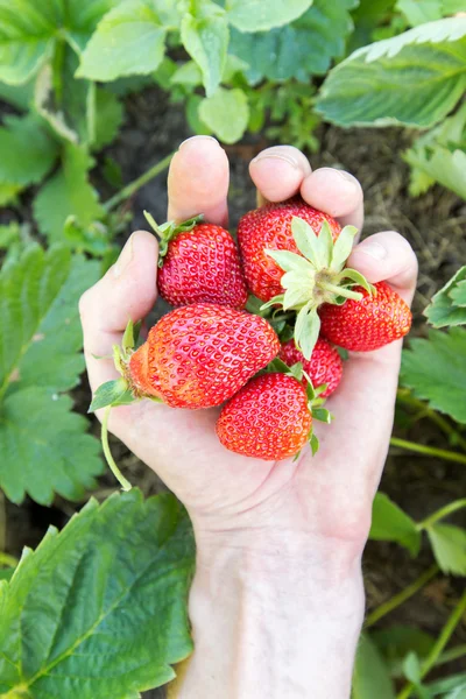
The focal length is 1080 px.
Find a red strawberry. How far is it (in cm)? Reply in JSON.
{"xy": [202, 355], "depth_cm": 35.0}
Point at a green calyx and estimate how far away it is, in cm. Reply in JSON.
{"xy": [117, 394], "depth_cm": 35.4}
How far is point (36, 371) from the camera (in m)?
0.477
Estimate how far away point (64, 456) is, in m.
0.467
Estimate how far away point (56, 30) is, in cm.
49.4
